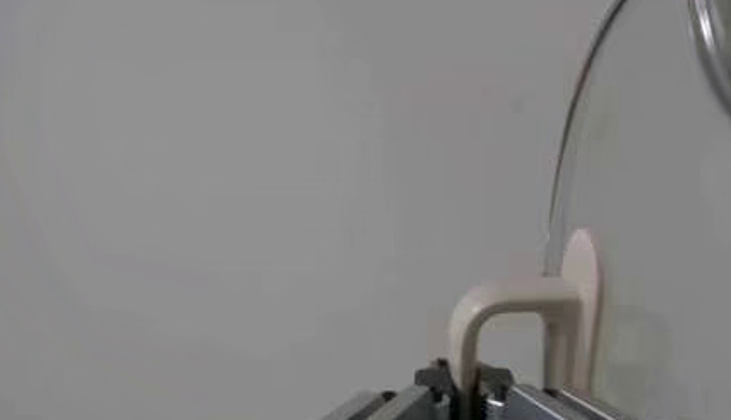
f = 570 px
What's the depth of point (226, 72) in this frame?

Around 24.8 inches.

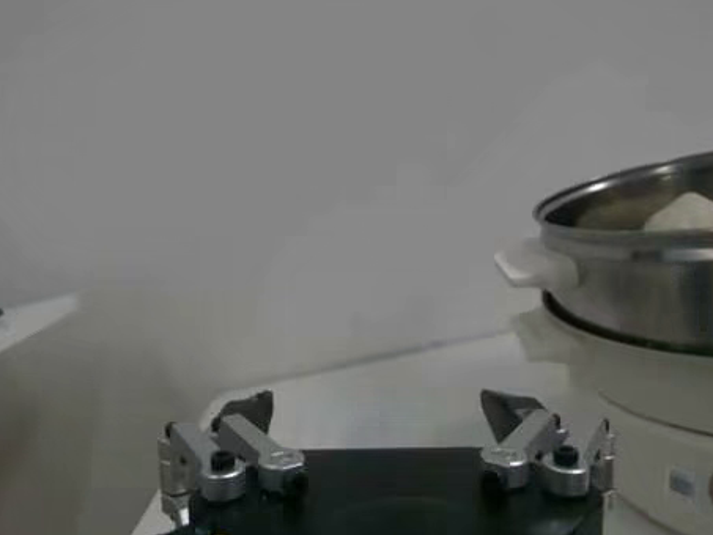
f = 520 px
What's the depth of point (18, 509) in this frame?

Around 33.7 inches.

